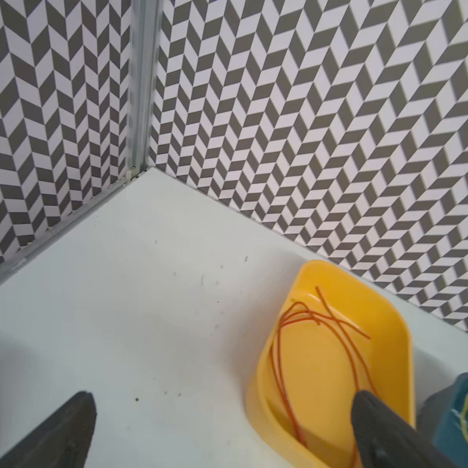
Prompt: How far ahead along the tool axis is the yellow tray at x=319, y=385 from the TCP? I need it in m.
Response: Still 0.178 meters.

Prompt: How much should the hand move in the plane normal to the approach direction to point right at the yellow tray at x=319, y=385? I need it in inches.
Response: Go 5.6 inches to the right and 8.5 inches down.

